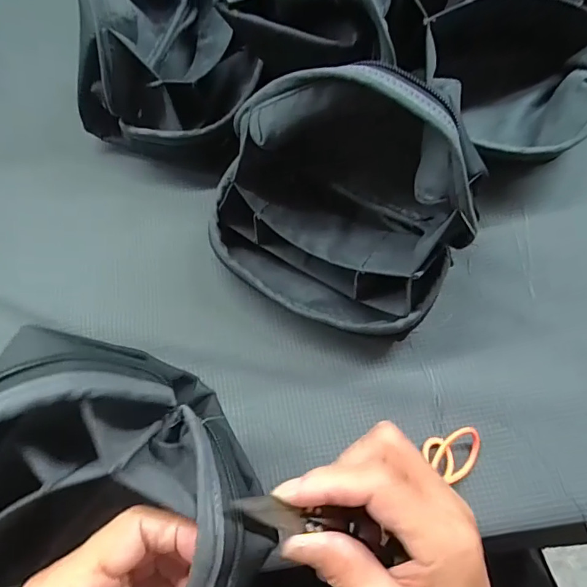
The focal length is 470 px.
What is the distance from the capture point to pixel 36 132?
424 millimetres

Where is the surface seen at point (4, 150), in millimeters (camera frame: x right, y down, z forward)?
(-255, -127, 417)

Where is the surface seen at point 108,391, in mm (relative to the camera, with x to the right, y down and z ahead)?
(-75, 39, 190)

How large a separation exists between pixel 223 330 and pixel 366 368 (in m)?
0.109

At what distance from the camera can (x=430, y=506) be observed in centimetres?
18.7

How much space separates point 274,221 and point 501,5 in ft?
1.259

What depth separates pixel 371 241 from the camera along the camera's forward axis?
313mm

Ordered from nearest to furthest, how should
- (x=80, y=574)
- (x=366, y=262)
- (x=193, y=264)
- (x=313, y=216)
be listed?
(x=80, y=574), (x=366, y=262), (x=313, y=216), (x=193, y=264)

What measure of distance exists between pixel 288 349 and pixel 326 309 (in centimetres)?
4.4

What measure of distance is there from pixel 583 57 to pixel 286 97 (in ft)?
0.822

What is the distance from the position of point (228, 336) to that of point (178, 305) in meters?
0.046

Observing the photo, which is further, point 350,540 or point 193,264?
point 193,264

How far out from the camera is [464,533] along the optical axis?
18.0 cm

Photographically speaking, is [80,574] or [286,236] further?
[286,236]

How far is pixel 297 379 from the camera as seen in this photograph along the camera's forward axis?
34.1 cm

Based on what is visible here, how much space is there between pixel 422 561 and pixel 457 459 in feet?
0.447

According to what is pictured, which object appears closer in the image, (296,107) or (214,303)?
(296,107)

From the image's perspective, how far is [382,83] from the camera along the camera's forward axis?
0.769 feet

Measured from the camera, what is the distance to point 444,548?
17.5 cm

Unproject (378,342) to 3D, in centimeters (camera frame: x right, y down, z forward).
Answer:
(6.0, 3.5, 33.1)

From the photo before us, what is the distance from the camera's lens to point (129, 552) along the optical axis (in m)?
0.178

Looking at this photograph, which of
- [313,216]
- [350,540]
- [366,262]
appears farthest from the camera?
[313,216]

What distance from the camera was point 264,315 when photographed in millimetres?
350
